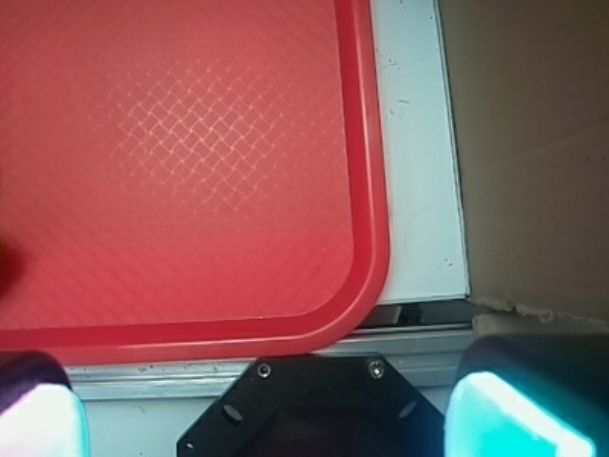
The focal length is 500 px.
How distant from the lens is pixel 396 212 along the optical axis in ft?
0.958

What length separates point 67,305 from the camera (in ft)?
0.895

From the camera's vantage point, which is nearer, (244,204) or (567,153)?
(567,153)

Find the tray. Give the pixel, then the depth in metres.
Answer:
[242, 150], 0.284 metres

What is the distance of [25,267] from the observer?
271mm

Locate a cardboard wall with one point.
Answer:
(596, 57)

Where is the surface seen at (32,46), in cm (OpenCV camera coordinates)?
(-16.0, -10.8, 27.5)

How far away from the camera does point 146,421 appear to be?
0.277 metres

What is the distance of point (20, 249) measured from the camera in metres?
0.271

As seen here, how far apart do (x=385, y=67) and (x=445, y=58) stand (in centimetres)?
3.5

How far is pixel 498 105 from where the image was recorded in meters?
0.238

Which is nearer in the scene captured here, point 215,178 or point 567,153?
point 567,153

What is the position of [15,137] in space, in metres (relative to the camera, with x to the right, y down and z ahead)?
(-0.167, -0.052, 0.272)

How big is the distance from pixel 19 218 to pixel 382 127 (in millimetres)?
216

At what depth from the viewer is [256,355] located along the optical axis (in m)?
0.269

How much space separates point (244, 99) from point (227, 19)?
0.050m

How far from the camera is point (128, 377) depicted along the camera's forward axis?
0.907 ft

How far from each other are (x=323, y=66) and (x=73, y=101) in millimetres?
147
